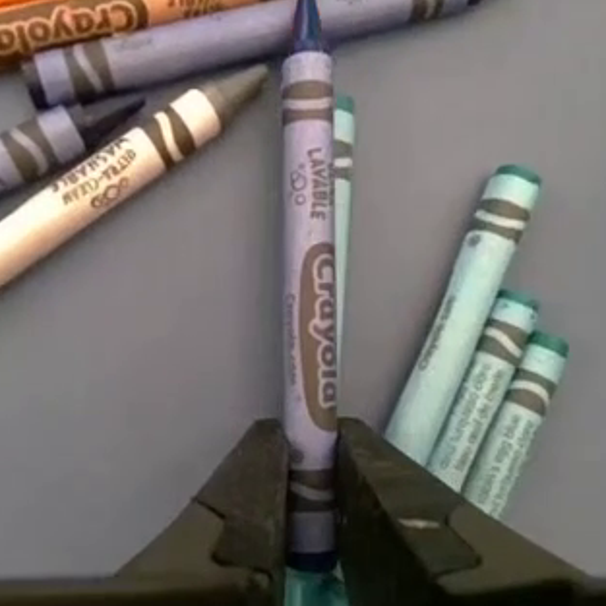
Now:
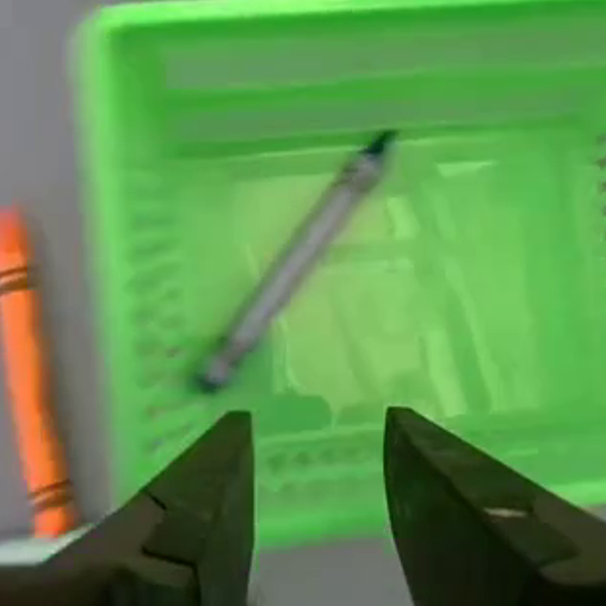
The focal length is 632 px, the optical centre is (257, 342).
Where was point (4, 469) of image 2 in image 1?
out of view
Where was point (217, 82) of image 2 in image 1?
out of view
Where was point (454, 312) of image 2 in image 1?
out of view
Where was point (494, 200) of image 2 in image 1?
out of view
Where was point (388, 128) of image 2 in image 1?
out of view
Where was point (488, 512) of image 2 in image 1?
on the gripper
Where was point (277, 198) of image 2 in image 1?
out of view
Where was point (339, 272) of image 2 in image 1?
out of view
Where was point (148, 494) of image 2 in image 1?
on the gripper
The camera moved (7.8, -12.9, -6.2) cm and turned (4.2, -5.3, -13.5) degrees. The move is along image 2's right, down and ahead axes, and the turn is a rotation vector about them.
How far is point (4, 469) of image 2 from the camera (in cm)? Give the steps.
Same point in image 1: out of view, so can't triangulate
Depth by eye ~ 17.7 cm
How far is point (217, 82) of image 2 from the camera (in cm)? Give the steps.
Same point in image 1: out of view, so can't triangulate
Depth by eye ~ 15.8 cm
